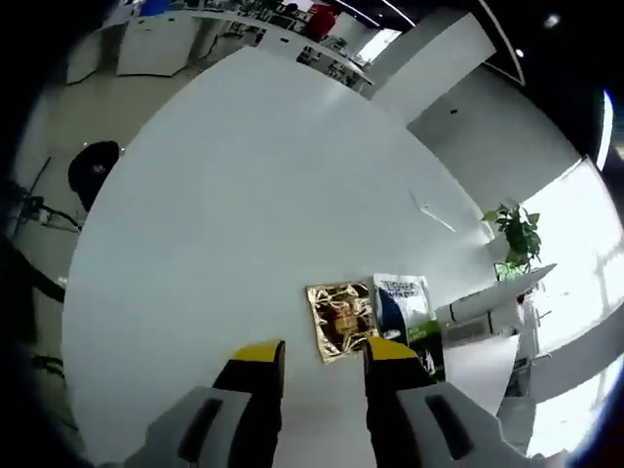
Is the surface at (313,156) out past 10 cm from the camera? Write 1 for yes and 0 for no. 1
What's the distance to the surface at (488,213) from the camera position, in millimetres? Depth: 886 mm.
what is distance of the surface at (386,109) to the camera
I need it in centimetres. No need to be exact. Roughly 199 cm.
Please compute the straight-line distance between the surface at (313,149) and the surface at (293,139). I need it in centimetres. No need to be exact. That's roughly 3 cm.
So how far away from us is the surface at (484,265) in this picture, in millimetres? Around 567 mm.
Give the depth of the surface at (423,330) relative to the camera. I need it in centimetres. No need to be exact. About 20 cm.
